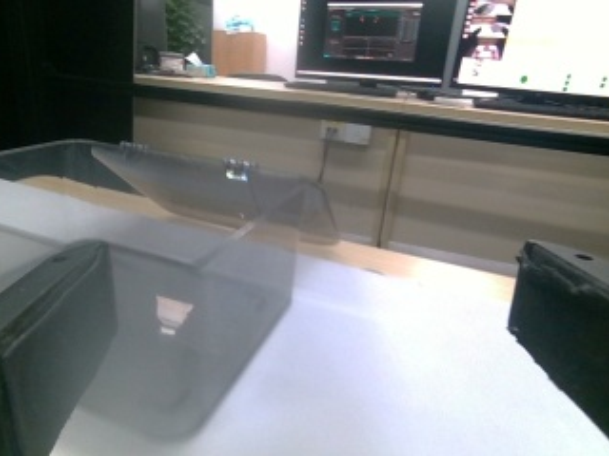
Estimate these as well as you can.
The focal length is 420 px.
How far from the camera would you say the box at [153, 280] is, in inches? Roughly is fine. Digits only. 7
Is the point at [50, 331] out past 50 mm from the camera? Yes
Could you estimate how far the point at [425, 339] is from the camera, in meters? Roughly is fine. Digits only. 0.30
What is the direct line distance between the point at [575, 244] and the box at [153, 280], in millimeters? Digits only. 1538
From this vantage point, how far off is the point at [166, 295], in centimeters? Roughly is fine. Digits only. 17
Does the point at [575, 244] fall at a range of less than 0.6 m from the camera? No
